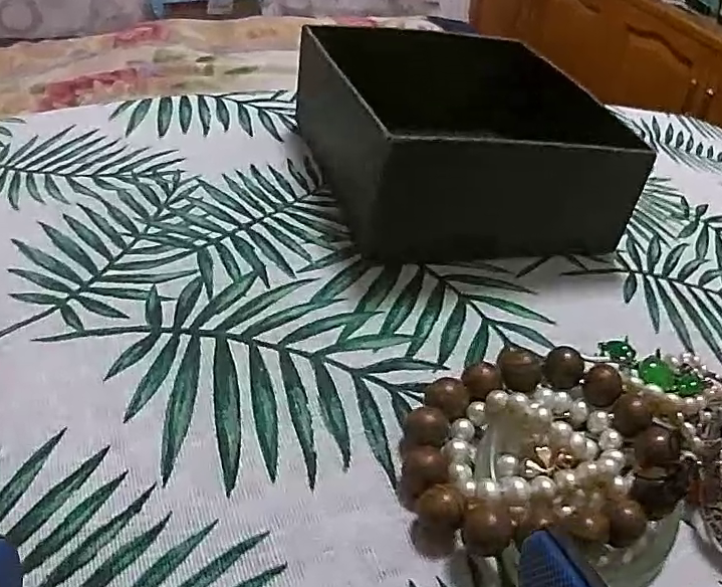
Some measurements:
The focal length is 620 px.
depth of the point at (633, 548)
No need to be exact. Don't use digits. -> sixteen centimetres
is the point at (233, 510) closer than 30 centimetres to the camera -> yes
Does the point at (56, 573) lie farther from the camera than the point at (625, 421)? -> no
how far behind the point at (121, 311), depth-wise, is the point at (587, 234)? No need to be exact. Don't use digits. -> six centimetres
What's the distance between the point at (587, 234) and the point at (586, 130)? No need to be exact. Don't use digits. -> six centimetres
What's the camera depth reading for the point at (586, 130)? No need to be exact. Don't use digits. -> twenty-eight centimetres
